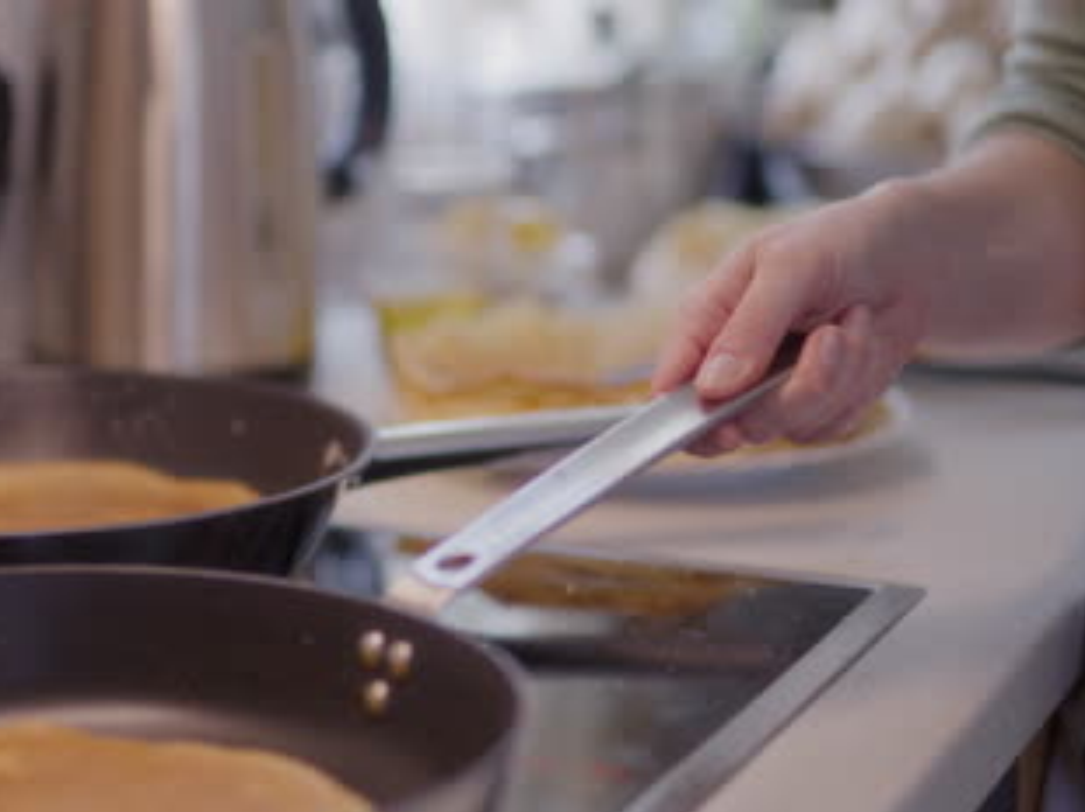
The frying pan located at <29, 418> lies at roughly 119.2 centimeters from the camera.
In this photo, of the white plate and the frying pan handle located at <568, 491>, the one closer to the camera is the frying pan handle.
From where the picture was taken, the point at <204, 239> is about 147.5 centimeters away.
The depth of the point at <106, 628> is 93.7 centimeters.
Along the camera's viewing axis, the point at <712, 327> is 109.6 centimeters out.
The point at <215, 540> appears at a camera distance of 99.5 centimeters.
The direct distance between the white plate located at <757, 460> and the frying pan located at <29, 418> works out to 31.9 centimeters.
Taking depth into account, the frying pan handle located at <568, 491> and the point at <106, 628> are 16.2 centimeters apart.
